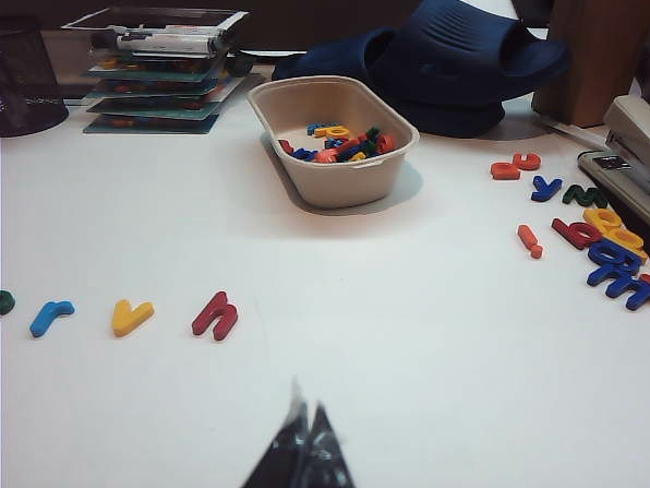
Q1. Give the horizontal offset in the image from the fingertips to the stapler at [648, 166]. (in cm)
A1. About 22.2 cm to the right, I think.

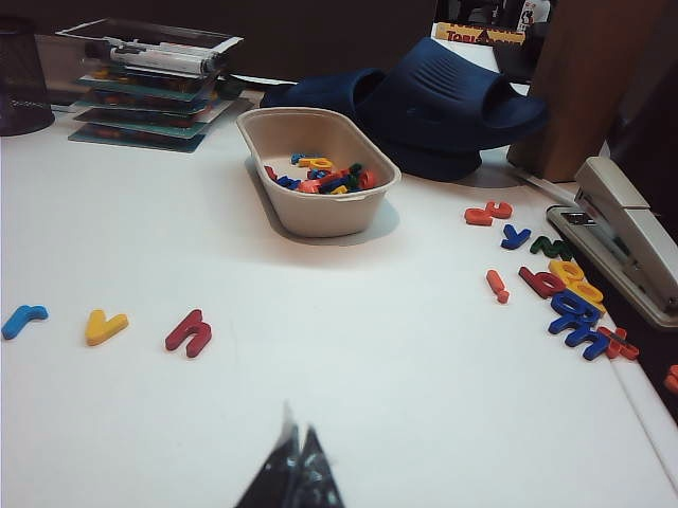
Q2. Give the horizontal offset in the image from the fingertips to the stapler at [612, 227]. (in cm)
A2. About 21.6 cm to the right, I think.

